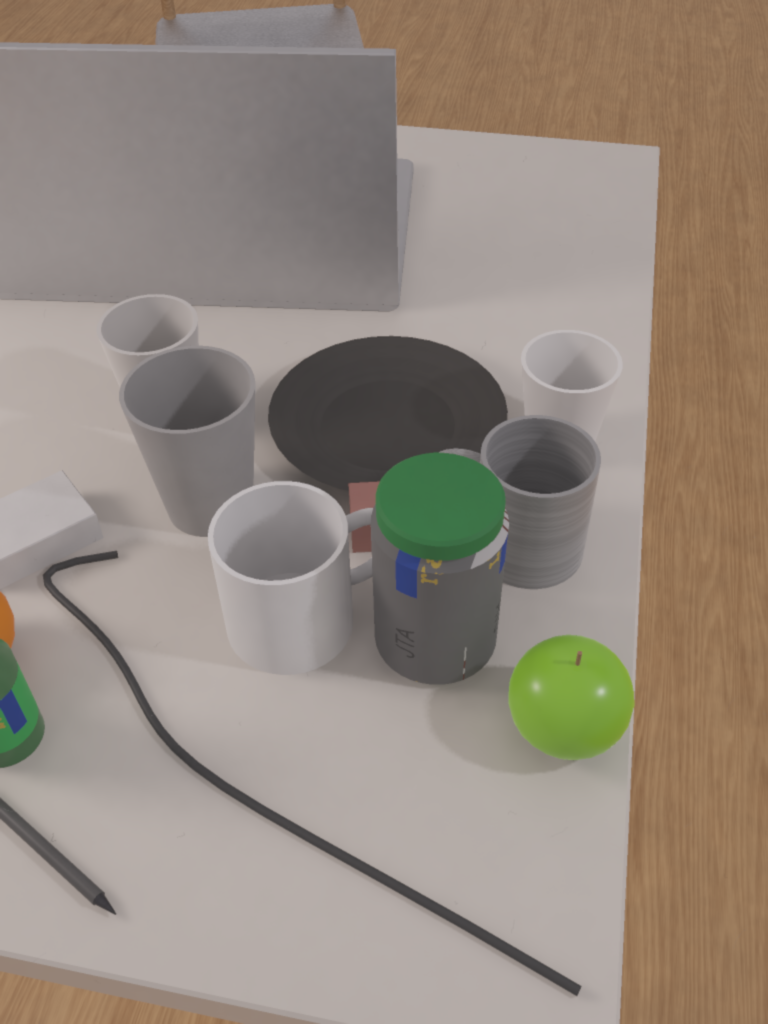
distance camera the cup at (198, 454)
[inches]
25.0 in from the camera.
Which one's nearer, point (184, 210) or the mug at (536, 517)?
The mug at (536, 517) sits closer.
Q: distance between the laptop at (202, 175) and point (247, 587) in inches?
Just about 14.4 in.
